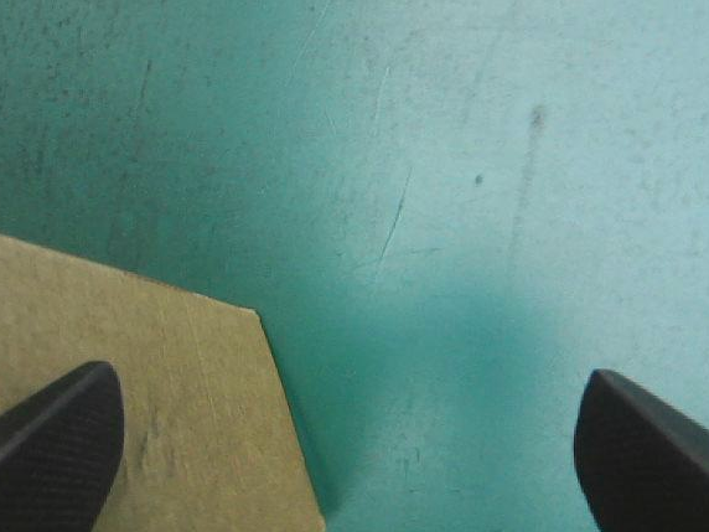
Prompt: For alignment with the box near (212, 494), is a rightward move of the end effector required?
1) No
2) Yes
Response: 1)

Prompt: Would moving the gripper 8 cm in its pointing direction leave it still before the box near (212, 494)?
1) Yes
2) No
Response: 2)

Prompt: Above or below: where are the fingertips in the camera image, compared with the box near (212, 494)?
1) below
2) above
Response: 2)

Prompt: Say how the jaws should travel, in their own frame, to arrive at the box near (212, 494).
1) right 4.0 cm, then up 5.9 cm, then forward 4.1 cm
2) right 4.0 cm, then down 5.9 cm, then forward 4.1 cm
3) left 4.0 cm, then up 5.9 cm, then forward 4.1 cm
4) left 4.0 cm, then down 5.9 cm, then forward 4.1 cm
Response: 4)

